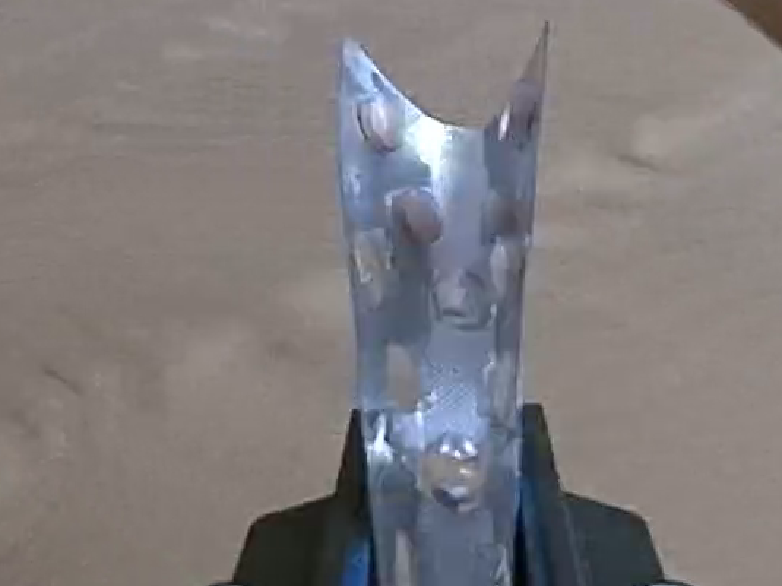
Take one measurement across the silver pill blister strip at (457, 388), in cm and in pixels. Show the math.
Real size ~ 2.0 cm
Edge pixels: (354, 384), (522, 391)
Size in the image = sqrt((522 - 354)**2 + (391 - 384)**2) = 168 px
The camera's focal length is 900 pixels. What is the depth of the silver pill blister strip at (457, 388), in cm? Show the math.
Distance from the camera = focal length * real size / size in the image = 900 * 2.0 / 168 = 10.7 cm
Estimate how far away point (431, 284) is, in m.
0.115
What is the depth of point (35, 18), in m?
0.445
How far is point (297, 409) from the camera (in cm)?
24.8
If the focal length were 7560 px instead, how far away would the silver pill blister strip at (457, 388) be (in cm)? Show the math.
Distance from the camera = focal length * real size / size in the image = 7560 * 2.0 / 168 = 90.0 cm
